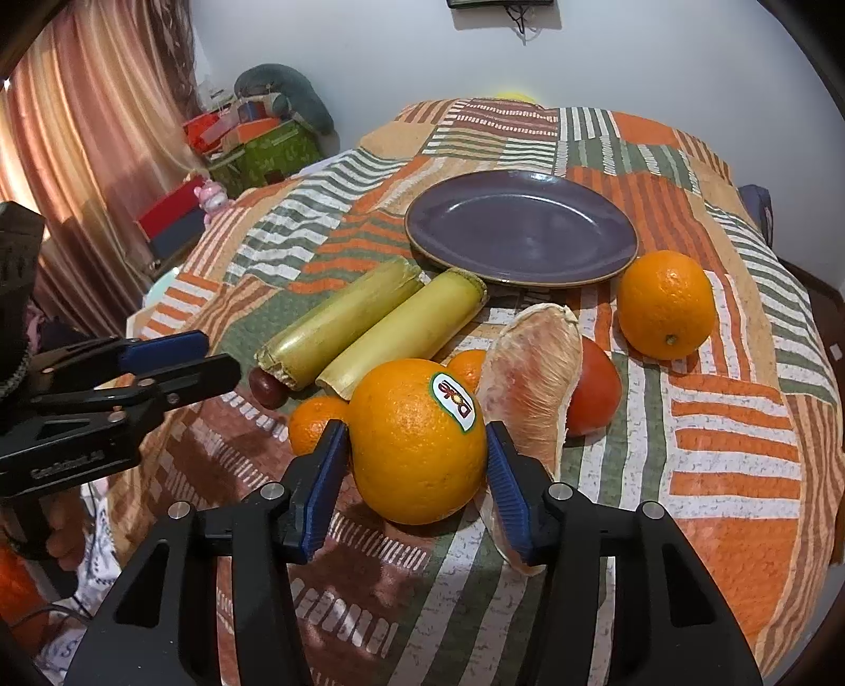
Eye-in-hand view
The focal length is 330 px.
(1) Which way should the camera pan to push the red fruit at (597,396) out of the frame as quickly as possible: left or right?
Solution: Left
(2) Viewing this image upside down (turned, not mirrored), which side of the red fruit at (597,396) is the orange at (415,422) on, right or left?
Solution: Right
